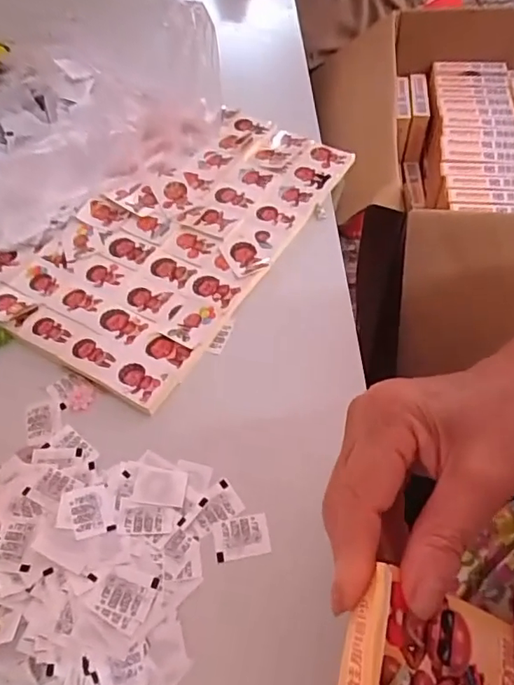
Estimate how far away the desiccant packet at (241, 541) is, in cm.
31.4
